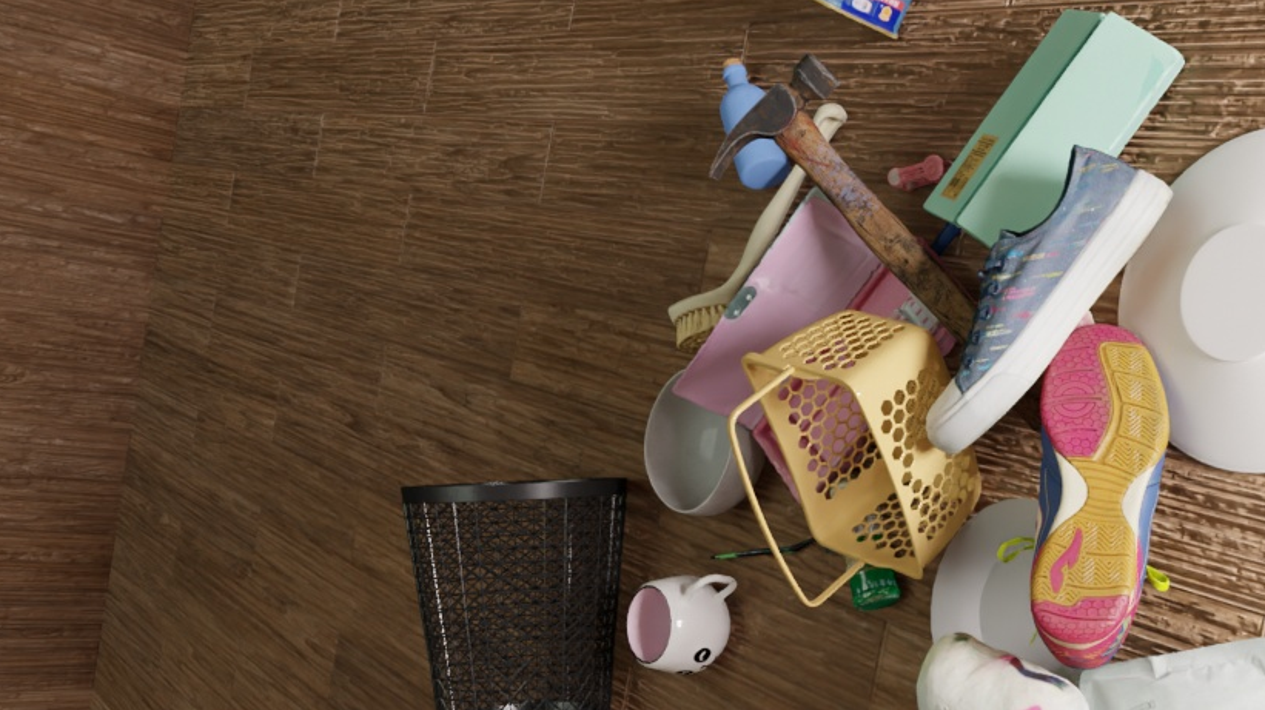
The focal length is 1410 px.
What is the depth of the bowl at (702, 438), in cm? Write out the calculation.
Edge pixels: (649, 413), (744, 499)
Physical size across the view ≈ 11.7 cm
Size in pixels = √((744 − 649)² + (499 − 413)²) = 128 px
Distance from the camera = focal length × physical size / size in pixels = 1410 × 11.7 / 128 = 128.9 cm
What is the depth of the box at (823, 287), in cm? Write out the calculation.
Edge pixels: (677, 395), (854, 232)
Physical size across the view ≈ 19.7 cm
Size in pixels = √((854 − 677)² + (395 − 232)²) = 241 px
Distance from the camera = focal length × physical size / size in pixels = 1410 × 19.7 / 241 = 115.3 cm
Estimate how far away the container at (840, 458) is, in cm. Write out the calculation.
Edge pixels: (831, 314), (916, 578)
Physical size across the view ≈ 20.6 cm
Size in pixels = √((916 − 831)² + (578 − 314)²) = 277 px
Distance from the camera = focal length × physical size / size in pixels = 1410 × 20.6 / 277 = 104.9 cm
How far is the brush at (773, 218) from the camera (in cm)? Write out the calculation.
Edge pixels: (844, 110), (674, 341)
Physical size across the view ≈ 26.0 cm
Size in pixels = √((844 − 674)² + (341 − 110)²) = 287 px
Distance from the camera = focal length × physical size / size in pixels = 1410 × 26.0 / 287 = 127.7 cm
